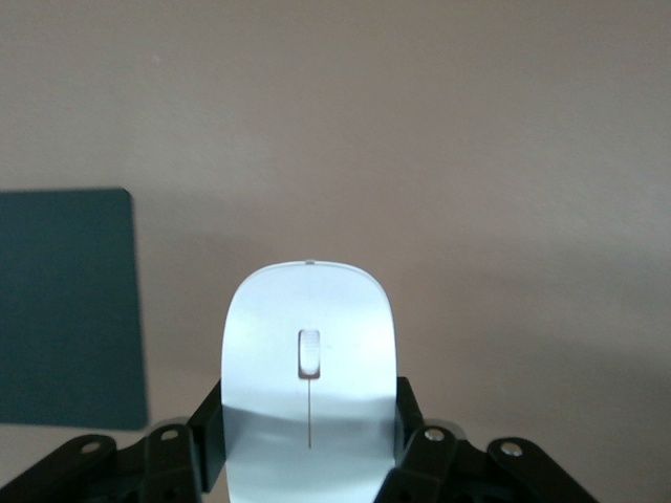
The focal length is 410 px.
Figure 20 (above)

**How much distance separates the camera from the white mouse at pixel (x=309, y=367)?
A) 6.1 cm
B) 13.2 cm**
B

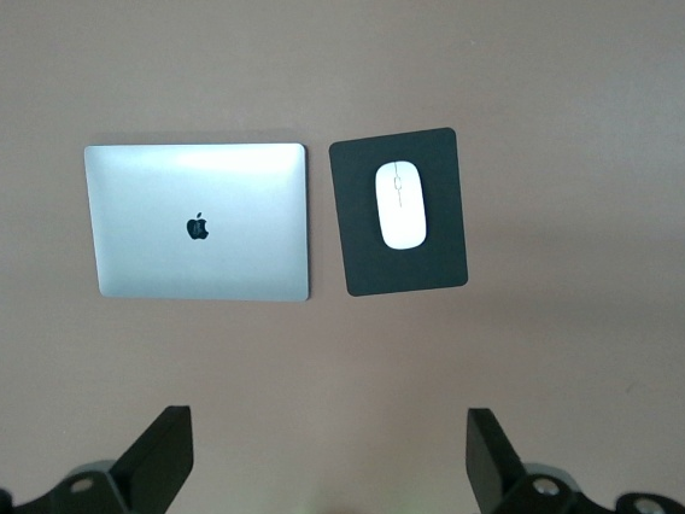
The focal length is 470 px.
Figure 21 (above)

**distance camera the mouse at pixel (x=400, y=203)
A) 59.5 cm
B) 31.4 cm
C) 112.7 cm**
A

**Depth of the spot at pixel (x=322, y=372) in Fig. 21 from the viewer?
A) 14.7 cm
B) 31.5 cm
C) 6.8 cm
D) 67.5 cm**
D

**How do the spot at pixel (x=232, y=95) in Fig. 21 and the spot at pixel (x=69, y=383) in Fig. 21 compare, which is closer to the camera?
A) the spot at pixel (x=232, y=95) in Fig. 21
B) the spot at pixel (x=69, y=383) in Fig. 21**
A

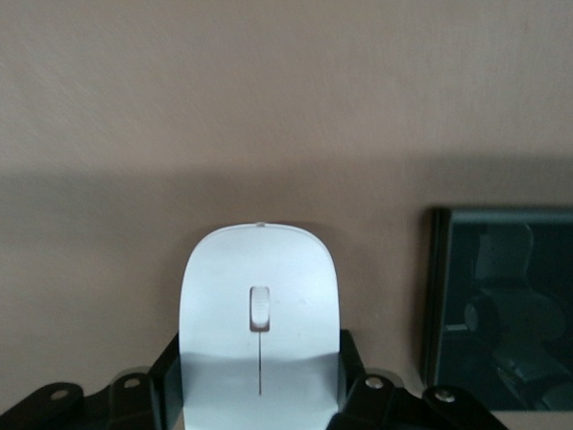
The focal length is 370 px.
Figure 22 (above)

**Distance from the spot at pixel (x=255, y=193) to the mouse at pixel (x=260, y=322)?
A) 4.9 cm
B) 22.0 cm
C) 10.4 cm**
A

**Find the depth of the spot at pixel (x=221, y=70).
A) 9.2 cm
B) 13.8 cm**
B

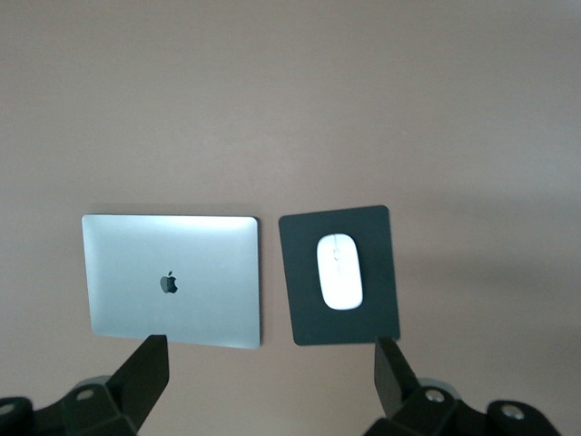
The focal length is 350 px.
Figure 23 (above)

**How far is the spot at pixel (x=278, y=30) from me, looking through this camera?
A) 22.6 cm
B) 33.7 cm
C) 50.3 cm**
C

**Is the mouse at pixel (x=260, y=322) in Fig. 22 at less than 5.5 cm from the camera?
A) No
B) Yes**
A

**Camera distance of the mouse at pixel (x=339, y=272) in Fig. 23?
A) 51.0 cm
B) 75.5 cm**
A

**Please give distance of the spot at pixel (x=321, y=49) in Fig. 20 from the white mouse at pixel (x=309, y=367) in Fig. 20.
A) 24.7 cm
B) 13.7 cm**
A

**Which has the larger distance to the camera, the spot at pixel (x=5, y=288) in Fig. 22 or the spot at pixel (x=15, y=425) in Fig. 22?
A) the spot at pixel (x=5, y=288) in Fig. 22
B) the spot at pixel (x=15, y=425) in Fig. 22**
A

